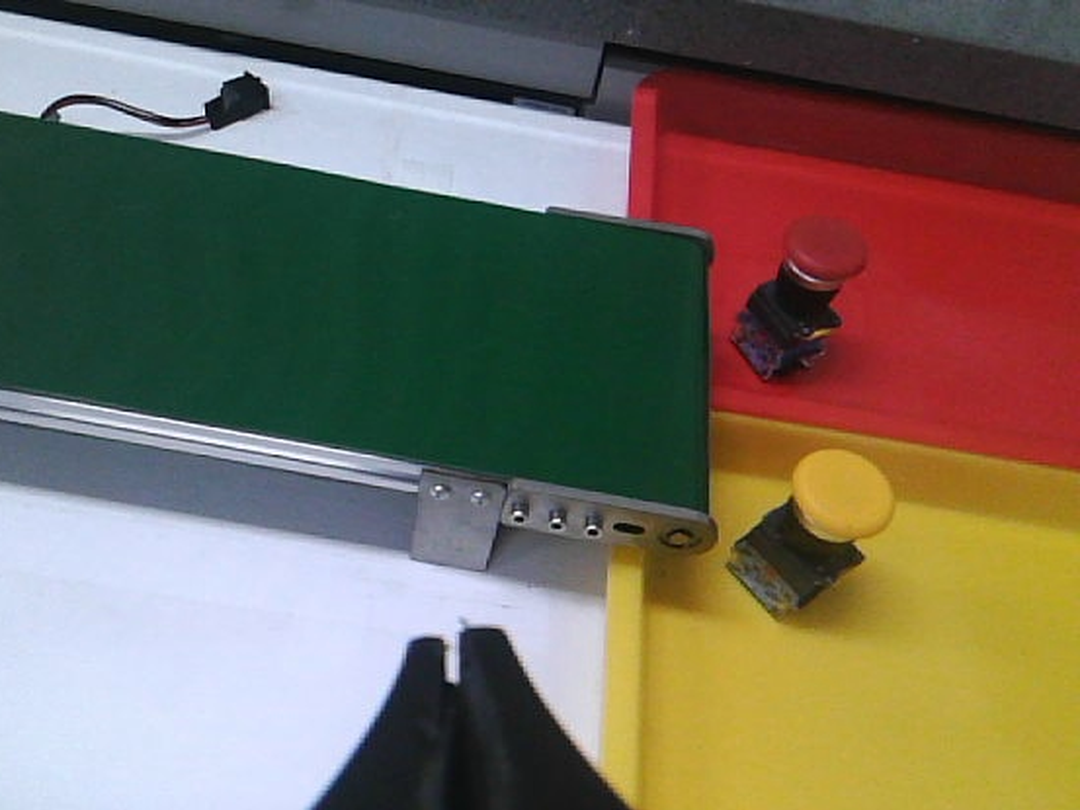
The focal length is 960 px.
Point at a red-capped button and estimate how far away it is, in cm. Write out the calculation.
Pixel: (827, 248)
Edge pixels: (786, 250), (866, 250)
Size in pixels = 866 - 786 = 80 px
Physical size ≈ 3.5 cm
Depth = focal length × physical size / size in pixels = 960 × 3.5 / 80 = 42.0 cm
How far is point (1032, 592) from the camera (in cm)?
43.1
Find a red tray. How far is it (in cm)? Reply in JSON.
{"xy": [955, 346], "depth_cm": 51.3}
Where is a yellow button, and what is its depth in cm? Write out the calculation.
Pixel: (842, 496)
Edge pixels: (793, 495), (893, 495)
Size in pixels = 893 - 793 = 100 px
Physical size ≈ 3.7 cm
Depth = focal length × physical size / size in pixels = 960 × 3.7 / 100 = 35.5 cm
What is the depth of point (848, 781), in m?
0.375
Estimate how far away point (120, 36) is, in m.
0.603
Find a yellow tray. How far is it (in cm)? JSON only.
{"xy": [860, 760], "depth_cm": 38.0}
